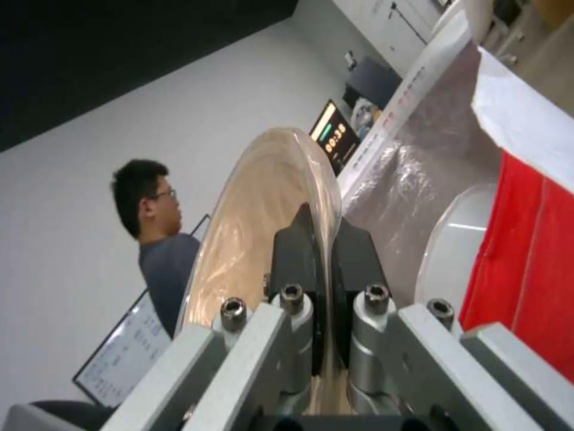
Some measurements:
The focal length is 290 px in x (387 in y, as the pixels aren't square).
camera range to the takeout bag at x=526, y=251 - 13.4 centimeters.
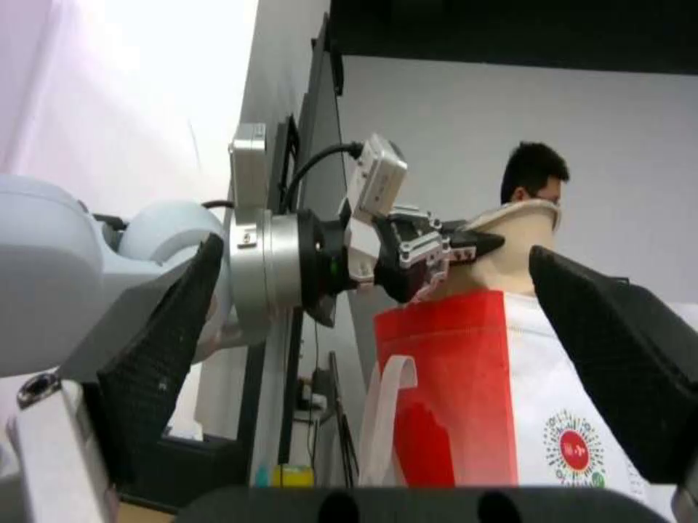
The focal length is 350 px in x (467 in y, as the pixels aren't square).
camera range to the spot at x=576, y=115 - 300.1 centimeters.
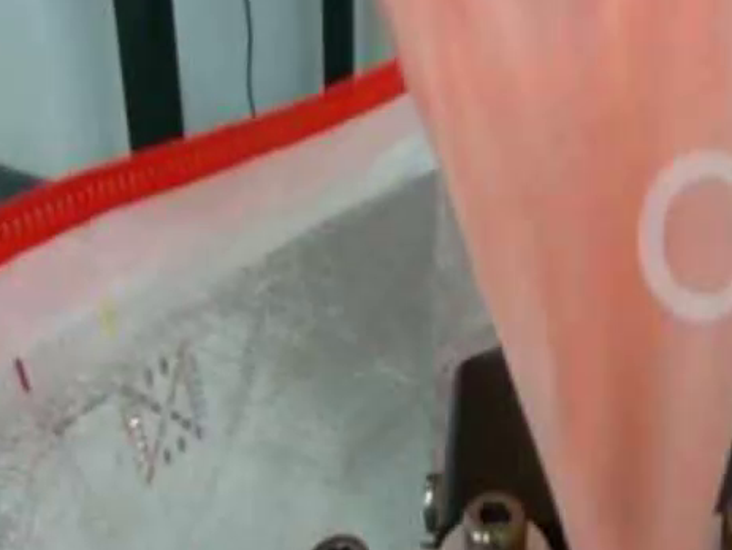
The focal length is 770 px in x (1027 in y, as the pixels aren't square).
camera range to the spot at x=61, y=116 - 86.0 centimeters.
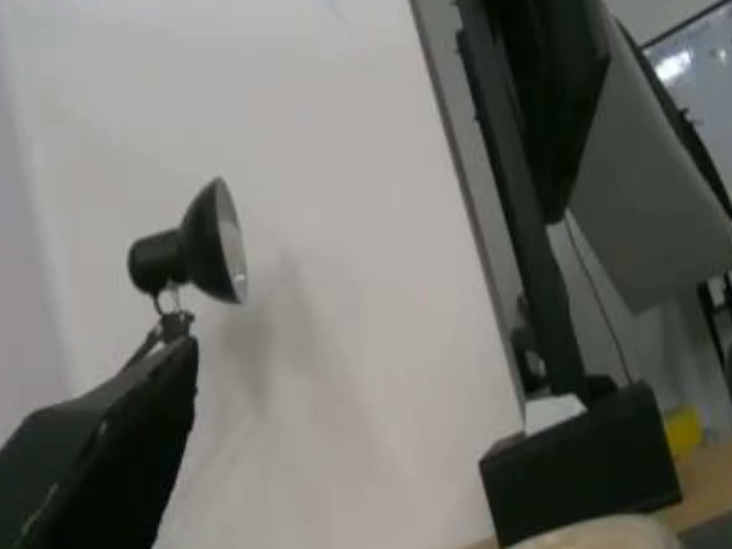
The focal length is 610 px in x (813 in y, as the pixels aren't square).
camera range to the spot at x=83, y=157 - 105.5 centimeters.
